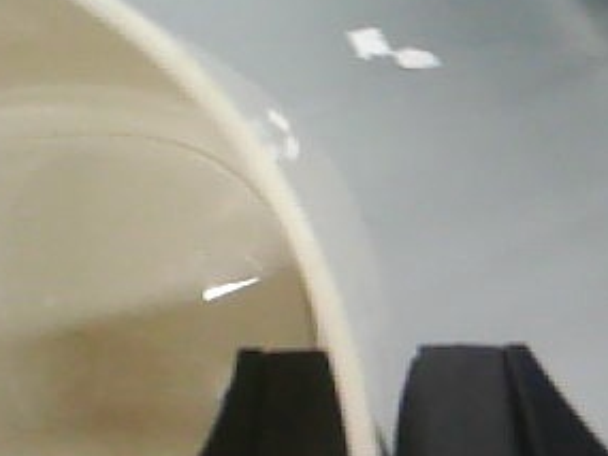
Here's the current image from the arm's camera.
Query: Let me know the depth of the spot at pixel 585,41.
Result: 1.58 m.
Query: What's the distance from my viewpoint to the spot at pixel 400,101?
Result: 1.52 m.
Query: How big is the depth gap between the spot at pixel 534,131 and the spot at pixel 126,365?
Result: 1.28 m.
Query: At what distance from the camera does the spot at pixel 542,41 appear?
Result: 1.59 m.
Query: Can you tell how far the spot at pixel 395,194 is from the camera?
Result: 1.41 m.
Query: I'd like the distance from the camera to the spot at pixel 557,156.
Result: 1.44 m.
